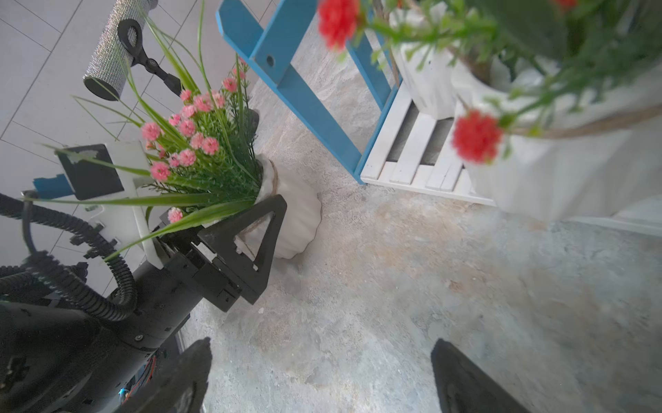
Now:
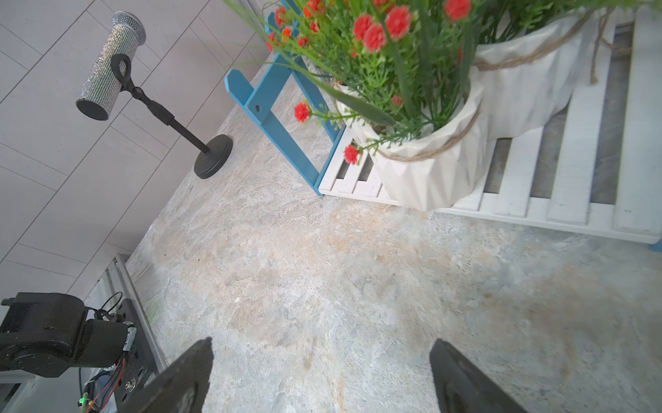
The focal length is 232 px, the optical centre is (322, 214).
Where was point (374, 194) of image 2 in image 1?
[447, 186]
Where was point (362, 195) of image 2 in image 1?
[427, 187]
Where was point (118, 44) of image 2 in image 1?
[125, 8]
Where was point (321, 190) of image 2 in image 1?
[363, 177]
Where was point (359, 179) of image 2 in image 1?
[422, 162]
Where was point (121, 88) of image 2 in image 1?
[133, 61]
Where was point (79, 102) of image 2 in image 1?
[86, 81]
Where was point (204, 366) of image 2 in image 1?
on the gripper
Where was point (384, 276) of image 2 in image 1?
[464, 316]
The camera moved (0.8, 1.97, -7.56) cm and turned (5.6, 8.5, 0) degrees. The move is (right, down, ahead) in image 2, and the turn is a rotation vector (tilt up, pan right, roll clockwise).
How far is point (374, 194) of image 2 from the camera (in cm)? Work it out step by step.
In image 1: (447, 186)
Lens distortion: small
Corrected for the turn = (447, 186) rotated by (-5.6, -8.5, 0) degrees = (405, 210)
Shift in x = 405 - 374 = 31 px
Pixels from centre = 405 - 322 = 83 px
Depth = (focal length * move right - pixels from centre * move ahead) / shift = (232 * 0.8 - 83 * (-7.56)) / 31 = (185.6 - (-627.48)) / 31 = 813.08 / 31 = 26.2 cm
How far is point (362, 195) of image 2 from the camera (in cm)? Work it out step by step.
In image 1: (427, 187)
Lens distortion: small
Corrected for the turn = (427, 187) rotated by (-5.6, -8.5, 0) degrees = (387, 211)
Shift in x = 387 - 362 = 25 px
Pixels from centre = 387 - 322 = 65 px
Depth = (focal length * move right - pixels from centre * move ahead) / shift = (232 * 0.8 - 65 * (-7.56)) / 25 = (185.6 - (-491.4)) / 25 = 677 / 25 = 27.1 cm
